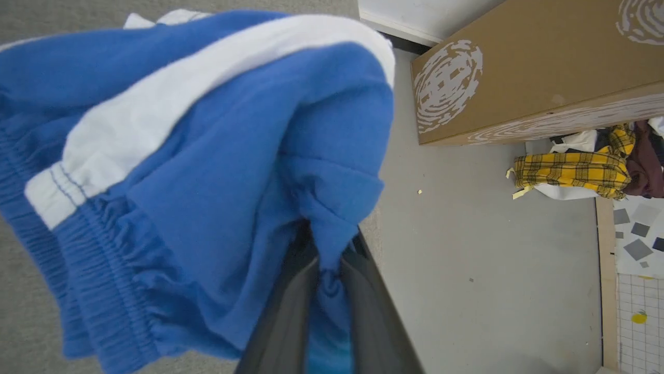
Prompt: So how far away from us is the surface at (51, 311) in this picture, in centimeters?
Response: 11.5

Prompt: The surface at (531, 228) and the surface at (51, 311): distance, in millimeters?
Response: 1157

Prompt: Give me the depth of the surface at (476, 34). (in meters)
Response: 0.542

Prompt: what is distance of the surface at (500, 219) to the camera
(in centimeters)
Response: 82.6

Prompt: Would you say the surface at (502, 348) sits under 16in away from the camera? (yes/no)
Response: No

